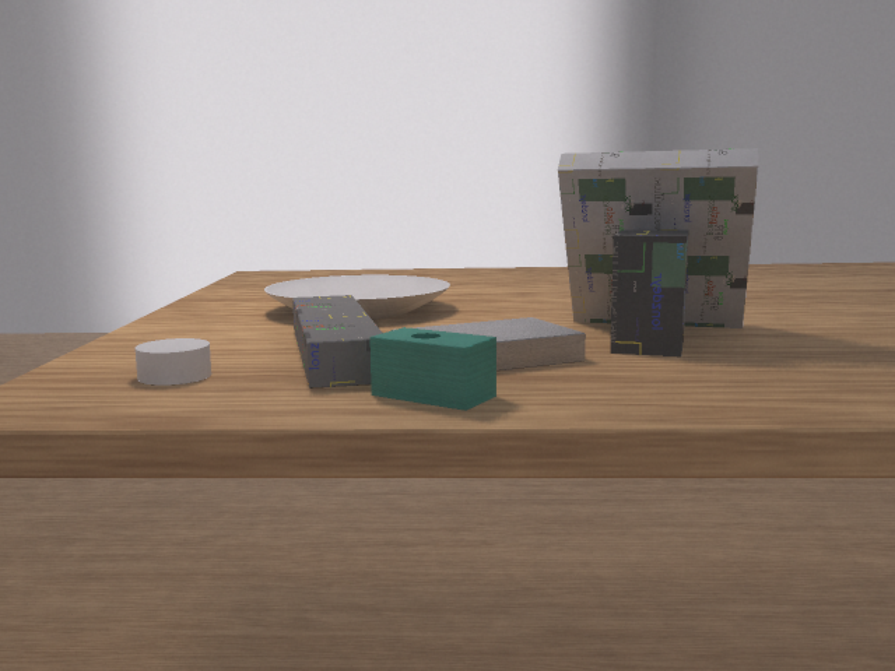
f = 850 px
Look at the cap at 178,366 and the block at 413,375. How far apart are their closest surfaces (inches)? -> 5
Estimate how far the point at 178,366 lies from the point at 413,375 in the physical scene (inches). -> 7
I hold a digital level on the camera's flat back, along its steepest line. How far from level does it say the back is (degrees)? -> 79
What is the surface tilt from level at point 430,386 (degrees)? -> 90
